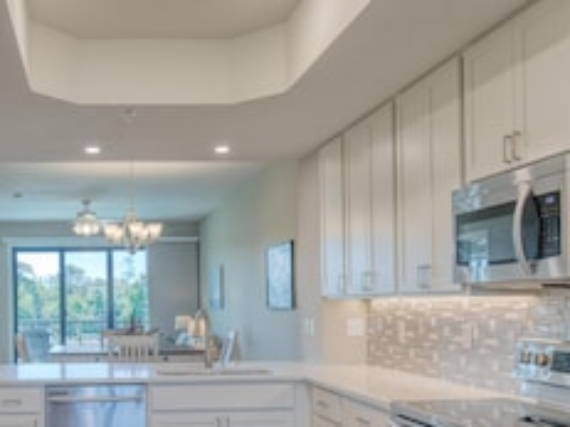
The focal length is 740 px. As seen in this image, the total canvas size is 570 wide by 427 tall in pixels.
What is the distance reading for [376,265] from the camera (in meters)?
4.24

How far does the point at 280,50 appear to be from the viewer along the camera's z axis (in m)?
3.97

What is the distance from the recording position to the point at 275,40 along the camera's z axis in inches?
158

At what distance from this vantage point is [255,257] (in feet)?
24.7

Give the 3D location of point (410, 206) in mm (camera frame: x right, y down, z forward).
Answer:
(575, -16, 3860)

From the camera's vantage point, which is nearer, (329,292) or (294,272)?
(329,292)

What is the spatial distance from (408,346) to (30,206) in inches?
254

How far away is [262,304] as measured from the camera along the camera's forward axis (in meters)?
7.16

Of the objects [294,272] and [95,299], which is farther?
[95,299]

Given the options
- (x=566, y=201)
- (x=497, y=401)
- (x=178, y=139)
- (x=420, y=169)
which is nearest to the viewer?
(x=566, y=201)

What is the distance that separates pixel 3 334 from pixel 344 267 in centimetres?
770

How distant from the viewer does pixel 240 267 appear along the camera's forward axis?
8278 millimetres

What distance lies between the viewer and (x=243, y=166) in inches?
280

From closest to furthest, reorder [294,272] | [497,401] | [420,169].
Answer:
1. [497,401]
2. [420,169]
3. [294,272]

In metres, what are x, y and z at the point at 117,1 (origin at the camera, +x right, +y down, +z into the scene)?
(-0.80, -0.99, 3.52)

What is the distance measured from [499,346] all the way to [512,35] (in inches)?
51.2

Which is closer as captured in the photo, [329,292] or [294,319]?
[329,292]

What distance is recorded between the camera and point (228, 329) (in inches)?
353

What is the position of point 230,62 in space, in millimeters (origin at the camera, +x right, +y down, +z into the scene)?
(-320, -792, 4115)

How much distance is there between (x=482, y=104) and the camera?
3.27m

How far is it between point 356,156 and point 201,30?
1.23 m

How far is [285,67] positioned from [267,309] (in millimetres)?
3425

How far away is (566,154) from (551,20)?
49cm
